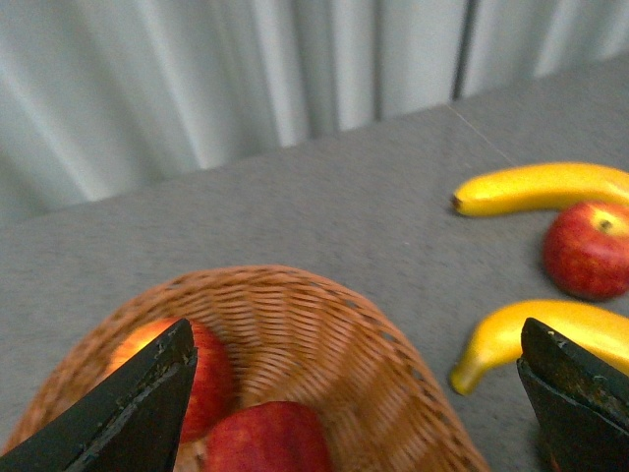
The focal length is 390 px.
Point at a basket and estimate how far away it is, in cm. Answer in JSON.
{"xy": [307, 341], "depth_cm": 27.7}
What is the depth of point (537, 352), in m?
0.089
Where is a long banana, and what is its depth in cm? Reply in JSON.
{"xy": [551, 186], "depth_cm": 35.0}
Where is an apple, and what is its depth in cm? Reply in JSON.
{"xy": [586, 240], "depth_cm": 27.3}
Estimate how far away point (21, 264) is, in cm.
39.6
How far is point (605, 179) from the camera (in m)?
0.340
